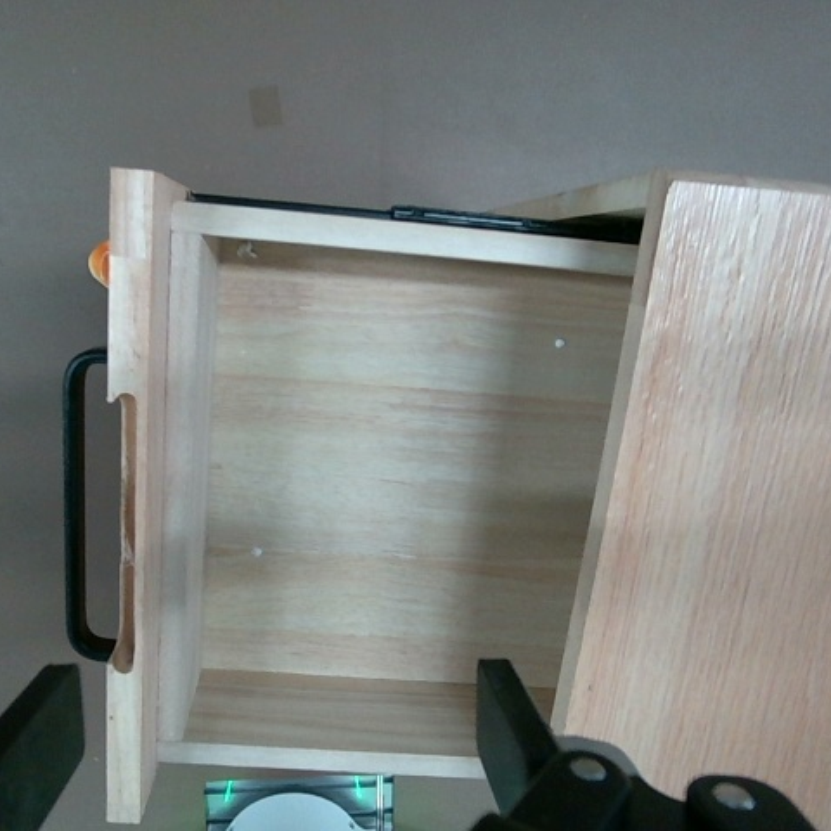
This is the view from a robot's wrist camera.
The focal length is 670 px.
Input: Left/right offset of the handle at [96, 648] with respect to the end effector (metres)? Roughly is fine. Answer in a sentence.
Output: Measured sideways from the fingers, the position of the handle at [96, 648] is 0.11 m to the left.
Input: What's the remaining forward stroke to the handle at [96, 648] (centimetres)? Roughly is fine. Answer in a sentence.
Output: Moving straight along its axis, the tool tip reaches the level of the handle at [96, 648] after 18 cm.
